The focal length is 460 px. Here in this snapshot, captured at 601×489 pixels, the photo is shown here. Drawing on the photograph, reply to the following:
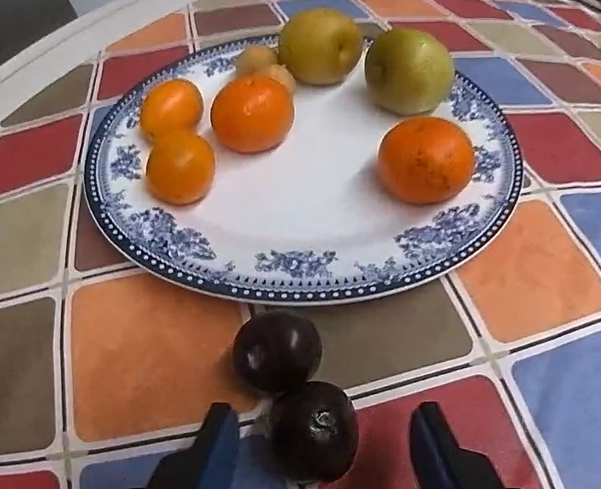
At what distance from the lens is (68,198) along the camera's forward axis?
0.705ft

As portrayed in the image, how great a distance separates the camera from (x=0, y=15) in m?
0.585

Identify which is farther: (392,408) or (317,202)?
(317,202)

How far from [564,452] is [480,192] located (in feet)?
0.377

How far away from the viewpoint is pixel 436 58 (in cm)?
21.6

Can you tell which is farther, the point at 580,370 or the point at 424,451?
the point at 580,370

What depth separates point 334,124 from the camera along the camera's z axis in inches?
9.39

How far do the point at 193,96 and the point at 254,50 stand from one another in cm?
5.8

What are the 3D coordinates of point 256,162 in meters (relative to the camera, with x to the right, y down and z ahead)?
(-0.022, -0.040, 0.219)

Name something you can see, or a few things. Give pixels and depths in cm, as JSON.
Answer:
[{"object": "blue-and-white plate", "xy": [318, 256], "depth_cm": 17.0}]

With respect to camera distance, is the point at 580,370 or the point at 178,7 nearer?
the point at 580,370

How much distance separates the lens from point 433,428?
3.81 inches

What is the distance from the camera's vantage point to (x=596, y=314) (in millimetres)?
161

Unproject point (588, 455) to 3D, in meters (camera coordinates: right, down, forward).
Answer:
(0.100, 0.071, 0.123)

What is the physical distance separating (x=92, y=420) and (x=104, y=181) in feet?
0.363

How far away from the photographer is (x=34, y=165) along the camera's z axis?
0.237m

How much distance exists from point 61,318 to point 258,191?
10.2cm

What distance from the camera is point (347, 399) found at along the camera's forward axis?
12.3 centimetres
